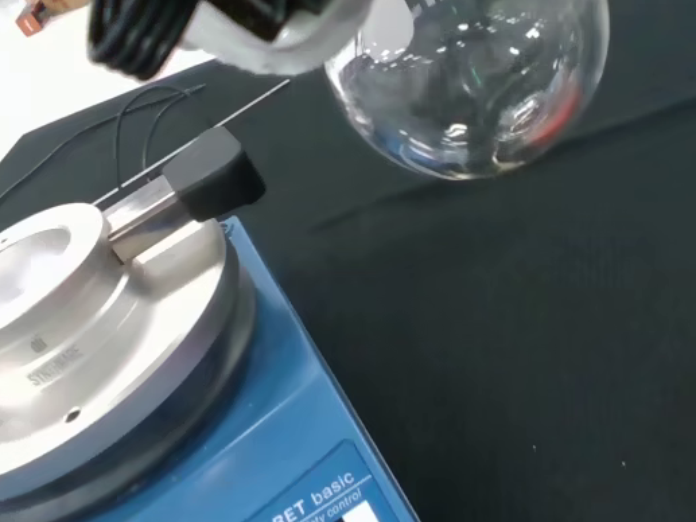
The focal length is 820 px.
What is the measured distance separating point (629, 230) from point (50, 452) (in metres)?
0.25

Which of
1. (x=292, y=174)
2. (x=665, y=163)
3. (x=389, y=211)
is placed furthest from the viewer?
(x=292, y=174)

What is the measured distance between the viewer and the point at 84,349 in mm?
286

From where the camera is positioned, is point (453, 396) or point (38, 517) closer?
point (38, 517)

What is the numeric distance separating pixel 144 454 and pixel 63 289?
6.1 cm

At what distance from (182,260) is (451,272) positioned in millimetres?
137

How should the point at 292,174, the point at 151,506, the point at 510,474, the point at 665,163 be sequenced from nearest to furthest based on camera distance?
the point at 151,506, the point at 510,474, the point at 665,163, the point at 292,174

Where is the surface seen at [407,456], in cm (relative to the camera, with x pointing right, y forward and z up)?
(2.3, 31.8, -7.6)

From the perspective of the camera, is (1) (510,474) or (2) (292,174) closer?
(1) (510,474)

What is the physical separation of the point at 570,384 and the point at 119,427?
16.4cm

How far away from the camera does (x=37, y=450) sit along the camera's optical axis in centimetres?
26.0

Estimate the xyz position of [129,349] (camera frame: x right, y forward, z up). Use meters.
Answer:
(-0.073, 0.281, -0.030)

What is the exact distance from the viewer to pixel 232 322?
302 mm

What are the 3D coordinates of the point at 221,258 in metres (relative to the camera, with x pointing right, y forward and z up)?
(-0.047, 0.305, 0.001)

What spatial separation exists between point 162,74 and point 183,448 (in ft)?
2.03

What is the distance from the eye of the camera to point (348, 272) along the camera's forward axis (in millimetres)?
430

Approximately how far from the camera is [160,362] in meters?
0.27

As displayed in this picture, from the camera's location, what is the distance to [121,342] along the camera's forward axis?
0.29 m

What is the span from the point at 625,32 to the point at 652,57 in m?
0.04

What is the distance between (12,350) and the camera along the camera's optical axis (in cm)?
27.7

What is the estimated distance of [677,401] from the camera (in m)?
0.29

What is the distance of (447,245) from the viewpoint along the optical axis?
0.41 m
